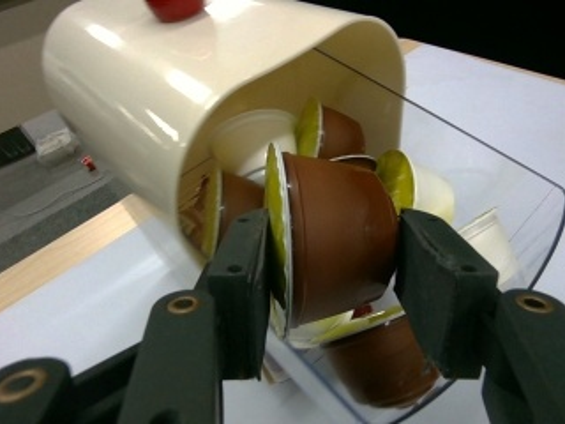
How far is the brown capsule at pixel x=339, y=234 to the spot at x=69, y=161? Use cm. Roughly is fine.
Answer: ~197 cm
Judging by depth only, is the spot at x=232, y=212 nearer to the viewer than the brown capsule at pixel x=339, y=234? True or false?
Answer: false
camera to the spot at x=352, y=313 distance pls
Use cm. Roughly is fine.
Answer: It's about 13 cm away.
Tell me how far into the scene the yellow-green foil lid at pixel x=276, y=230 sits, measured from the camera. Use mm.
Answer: About 92 mm from the camera.
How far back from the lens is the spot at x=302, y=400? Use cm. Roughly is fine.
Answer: 25 cm.
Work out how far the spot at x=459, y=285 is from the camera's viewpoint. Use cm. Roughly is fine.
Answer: 7 cm from the camera.
